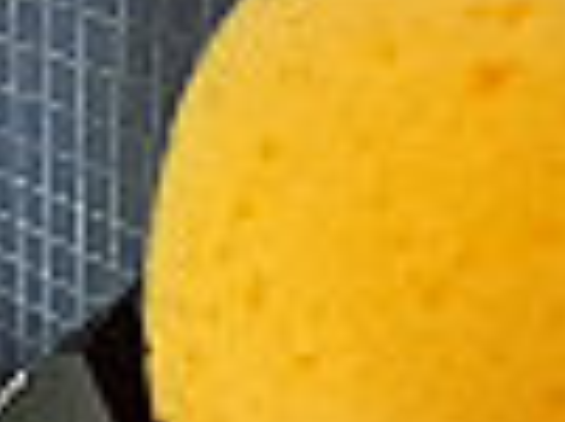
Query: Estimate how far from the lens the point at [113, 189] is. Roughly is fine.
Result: 78cm
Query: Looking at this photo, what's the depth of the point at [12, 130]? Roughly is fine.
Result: 86cm
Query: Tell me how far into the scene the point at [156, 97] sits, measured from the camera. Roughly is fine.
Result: 72cm
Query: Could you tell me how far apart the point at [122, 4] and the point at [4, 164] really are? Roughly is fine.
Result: 27cm
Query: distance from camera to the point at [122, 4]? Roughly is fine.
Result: 72cm
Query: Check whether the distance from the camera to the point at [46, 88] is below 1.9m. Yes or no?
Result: yes
